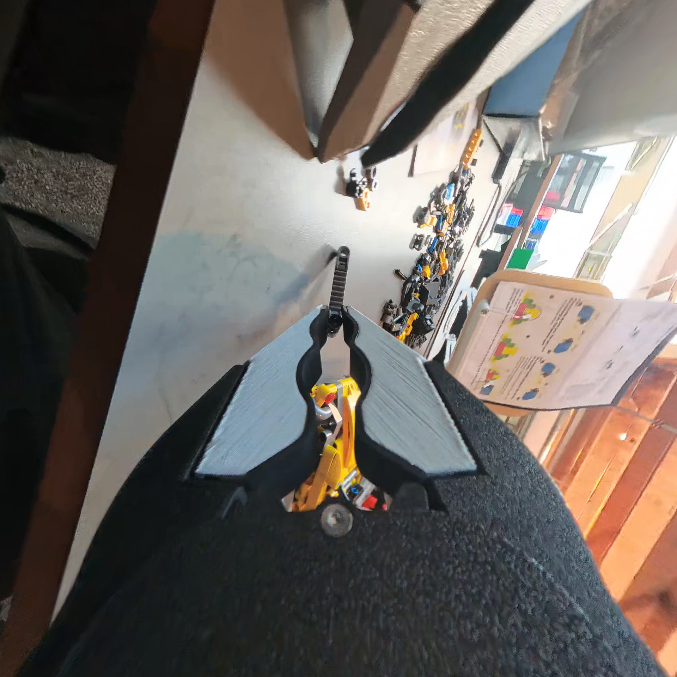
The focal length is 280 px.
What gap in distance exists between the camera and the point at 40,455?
142mm

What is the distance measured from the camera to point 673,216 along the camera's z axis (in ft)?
14.524

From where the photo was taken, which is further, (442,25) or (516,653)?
(442,25)

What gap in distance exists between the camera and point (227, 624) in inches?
1.57

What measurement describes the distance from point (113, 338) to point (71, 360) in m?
0.019

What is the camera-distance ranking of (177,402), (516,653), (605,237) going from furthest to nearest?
(605,237), (177,402), (516,653)

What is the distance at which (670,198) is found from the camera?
14.453 ft

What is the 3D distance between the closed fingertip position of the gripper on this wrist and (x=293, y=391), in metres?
0.075

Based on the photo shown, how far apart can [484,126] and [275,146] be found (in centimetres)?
34.2

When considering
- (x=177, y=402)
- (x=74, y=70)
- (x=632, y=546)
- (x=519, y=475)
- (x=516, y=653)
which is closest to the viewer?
(x=516, y=653)

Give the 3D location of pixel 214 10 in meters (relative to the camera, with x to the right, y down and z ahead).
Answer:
(-0.035, -0.092, 0.080)

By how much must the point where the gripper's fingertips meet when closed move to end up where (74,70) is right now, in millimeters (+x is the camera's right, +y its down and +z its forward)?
(-146, -135, 5)

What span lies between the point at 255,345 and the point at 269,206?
67 millimetres

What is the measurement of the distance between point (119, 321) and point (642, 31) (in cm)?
53.1

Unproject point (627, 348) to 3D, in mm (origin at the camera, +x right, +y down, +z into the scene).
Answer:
(603, 22, 593)

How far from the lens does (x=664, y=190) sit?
441.0cm

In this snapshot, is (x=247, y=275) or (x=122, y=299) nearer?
(x=122, y=299)

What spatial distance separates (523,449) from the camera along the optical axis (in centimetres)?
6.9

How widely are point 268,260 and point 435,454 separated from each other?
4.23 inches

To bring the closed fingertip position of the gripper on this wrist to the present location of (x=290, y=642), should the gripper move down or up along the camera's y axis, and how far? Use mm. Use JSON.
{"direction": "down", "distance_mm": 55}

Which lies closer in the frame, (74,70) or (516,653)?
(516,653)

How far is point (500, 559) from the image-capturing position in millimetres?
47

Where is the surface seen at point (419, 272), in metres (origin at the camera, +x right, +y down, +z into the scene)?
(0.093, -0.076, 0.326)

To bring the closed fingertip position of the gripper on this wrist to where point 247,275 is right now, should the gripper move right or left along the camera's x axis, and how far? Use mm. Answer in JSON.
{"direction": "left", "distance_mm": 40}

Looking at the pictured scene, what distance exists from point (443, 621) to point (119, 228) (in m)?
0.127

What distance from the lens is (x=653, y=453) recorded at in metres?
4.000

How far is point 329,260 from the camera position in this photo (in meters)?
0.175
